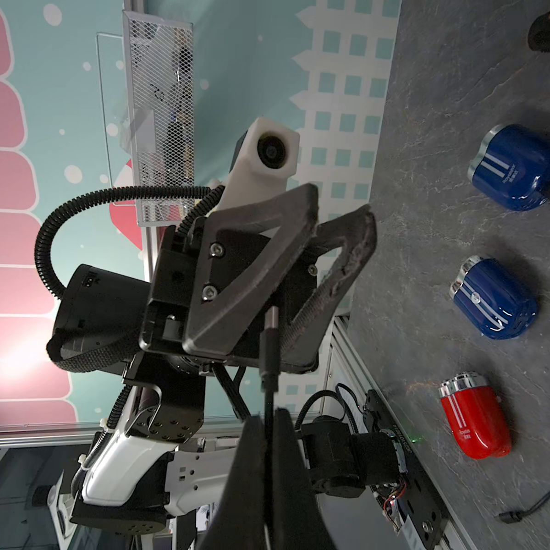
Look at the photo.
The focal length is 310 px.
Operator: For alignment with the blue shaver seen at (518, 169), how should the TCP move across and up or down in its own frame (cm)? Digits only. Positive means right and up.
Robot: 20.5, 4.2
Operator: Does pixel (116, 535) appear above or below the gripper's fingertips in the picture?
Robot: below
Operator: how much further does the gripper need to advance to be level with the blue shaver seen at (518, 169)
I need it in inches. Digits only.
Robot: 7.7
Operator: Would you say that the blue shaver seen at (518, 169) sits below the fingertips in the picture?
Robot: no
